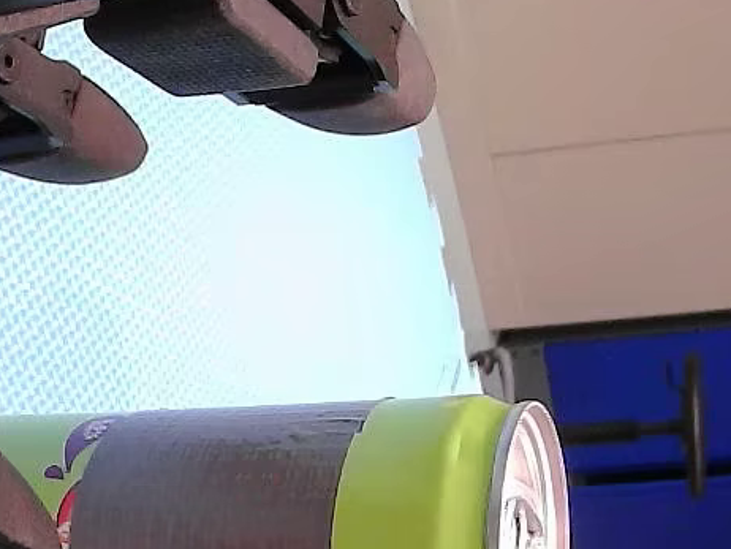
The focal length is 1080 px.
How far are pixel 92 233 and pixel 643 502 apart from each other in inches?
107.28

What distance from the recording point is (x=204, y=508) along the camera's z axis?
16.7cm

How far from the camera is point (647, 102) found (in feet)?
7.624

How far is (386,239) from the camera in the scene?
0.525 meters

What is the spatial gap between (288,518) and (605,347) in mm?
2529

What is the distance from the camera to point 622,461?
2.806m

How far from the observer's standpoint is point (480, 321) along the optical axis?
8.691 feet

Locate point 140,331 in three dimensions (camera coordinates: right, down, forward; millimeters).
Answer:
(-68, 17, 319)

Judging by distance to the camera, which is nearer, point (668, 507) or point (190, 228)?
point (190, 228)

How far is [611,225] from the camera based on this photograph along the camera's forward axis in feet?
8.109

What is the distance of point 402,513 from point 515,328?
2549mm

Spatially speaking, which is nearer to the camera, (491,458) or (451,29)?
(491,458)

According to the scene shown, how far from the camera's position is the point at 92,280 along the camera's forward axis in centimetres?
29.9

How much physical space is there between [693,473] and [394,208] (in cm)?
183.8

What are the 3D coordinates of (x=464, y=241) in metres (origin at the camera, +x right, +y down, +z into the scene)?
(0.243, -0.081, 2.611)

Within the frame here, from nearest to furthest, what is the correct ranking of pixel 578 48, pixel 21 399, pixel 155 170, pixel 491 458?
pixel 491 458, pixel 21 399, pixel 155 170, pixel 578 48

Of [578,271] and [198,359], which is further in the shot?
[578,271]

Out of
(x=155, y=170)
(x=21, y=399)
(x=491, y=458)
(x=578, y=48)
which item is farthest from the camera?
(x=578, y=48)

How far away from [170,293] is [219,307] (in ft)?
0.102

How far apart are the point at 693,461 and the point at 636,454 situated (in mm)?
618

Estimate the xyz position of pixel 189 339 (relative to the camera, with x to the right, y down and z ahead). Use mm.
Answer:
(-57, 21, 345)

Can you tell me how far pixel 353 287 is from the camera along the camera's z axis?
47.8cm

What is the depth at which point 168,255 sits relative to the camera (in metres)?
0.340
